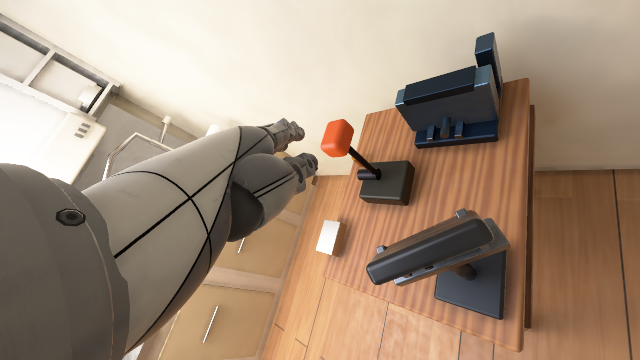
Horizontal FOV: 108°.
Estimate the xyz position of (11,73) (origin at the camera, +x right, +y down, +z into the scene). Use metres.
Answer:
(-1.801, -0.622, 1.373)

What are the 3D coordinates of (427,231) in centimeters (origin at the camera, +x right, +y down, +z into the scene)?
(16.4, 7.9, 35.9)

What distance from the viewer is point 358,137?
144.7cm

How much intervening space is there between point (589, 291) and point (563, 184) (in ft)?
1.572

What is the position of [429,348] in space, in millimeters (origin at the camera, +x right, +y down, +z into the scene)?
(564, 869, 1212)

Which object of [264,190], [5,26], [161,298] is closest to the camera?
[161,298]

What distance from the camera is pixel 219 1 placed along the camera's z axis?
0.850 metres

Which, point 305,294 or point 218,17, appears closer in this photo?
point 218,17

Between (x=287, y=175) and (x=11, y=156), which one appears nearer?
(x=287, y=175)

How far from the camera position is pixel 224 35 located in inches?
39.13

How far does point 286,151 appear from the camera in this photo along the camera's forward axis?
78.96 inches

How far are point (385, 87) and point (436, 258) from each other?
0.867m

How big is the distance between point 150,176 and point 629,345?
5.000 ft

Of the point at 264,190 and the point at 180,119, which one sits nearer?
the point at 264,190

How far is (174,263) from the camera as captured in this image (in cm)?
5.6

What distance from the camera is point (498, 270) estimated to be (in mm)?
530

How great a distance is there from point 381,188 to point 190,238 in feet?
2.457

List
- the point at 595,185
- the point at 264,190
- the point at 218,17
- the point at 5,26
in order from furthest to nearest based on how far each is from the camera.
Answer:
the point at 5,26
the point at 595,185
the point at 218,17
the point at 264,190

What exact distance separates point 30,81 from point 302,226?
2.026 metres

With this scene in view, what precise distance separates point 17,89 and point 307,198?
1993 mm

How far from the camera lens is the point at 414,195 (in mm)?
757

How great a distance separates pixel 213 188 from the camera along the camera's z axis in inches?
2.86

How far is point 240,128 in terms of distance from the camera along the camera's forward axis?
0.380 ft
